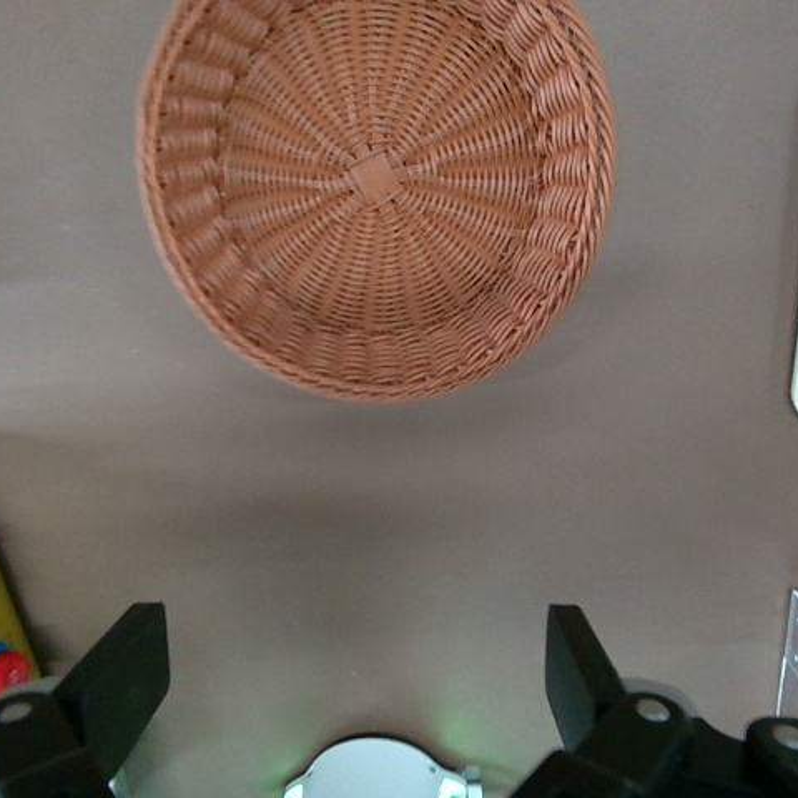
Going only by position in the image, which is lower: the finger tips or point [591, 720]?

point [591, 720]

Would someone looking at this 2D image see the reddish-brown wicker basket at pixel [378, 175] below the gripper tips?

no

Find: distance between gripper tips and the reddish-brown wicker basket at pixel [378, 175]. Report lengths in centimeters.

34.6

